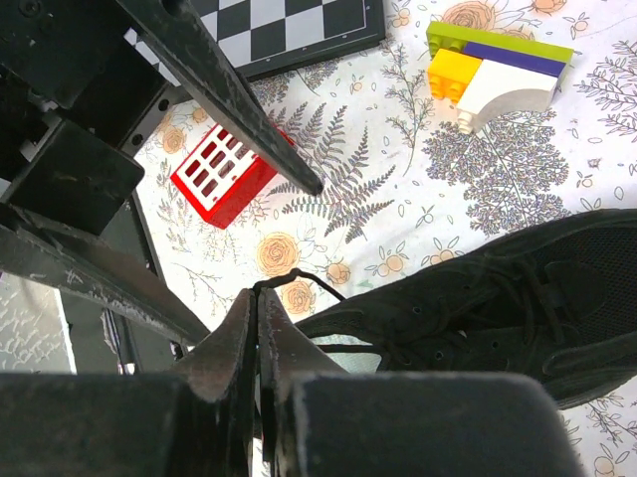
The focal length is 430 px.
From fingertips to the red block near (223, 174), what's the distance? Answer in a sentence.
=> Measured at the fingertips, my distance to the red block near (223, 174) is 9.4 in.
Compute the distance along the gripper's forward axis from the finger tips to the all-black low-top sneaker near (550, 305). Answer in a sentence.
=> For the fingertips to be even with the all-black low-top sneaker near (550, 305), the arm must advance 1.2 in.
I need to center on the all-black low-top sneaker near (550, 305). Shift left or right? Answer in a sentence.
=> Relative to the gripper, the all-black low-top sneaker near (550, 305) is on the right.
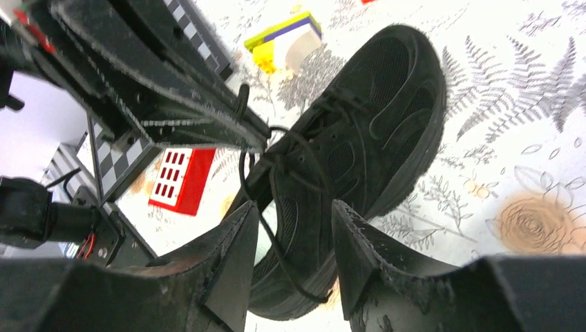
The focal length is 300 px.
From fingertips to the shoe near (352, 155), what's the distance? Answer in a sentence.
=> Measured at the fingertips, my distance to the shoe near (352, 155) is 3.4 in.
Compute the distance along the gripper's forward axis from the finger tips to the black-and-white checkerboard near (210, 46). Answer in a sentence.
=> For the fingertips to be even with the black-and-white checkerboard near (210, 46), the arm must advance 13.5 in.
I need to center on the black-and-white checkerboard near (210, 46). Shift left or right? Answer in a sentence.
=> Relative to the gripper, the black-and-white checkerboard near (210, 46) is on the left.
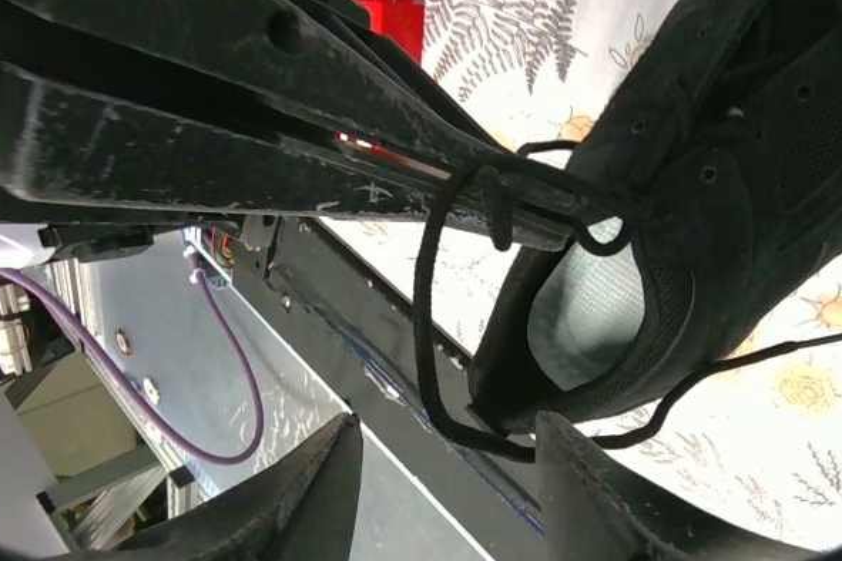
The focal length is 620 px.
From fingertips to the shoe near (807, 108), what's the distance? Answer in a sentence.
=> Measured at the fingertips, my distance to the shoe near (807, 108) is 4.9 in.
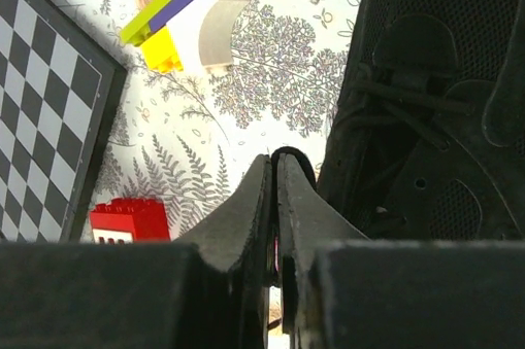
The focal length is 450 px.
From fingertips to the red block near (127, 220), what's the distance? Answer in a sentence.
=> Measured at the fingertips, my distance to the red block near (127, 220) is 9.6 in.
